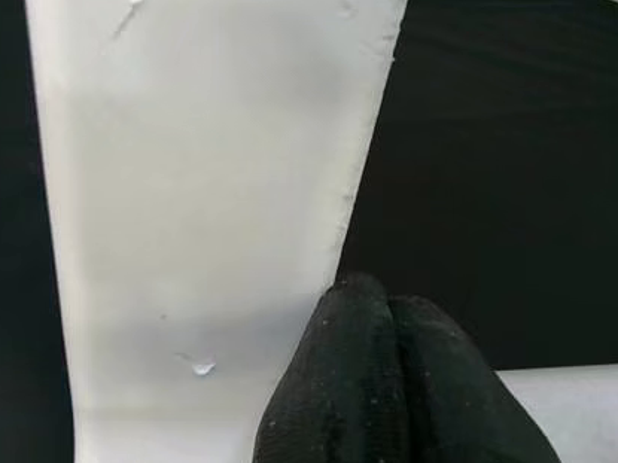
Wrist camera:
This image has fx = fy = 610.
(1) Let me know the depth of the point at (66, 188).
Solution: 8.1cm
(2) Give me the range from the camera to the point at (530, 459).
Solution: 6.1cm
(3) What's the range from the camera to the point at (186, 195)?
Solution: 8.3cm
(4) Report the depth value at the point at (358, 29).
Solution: 7.5cm
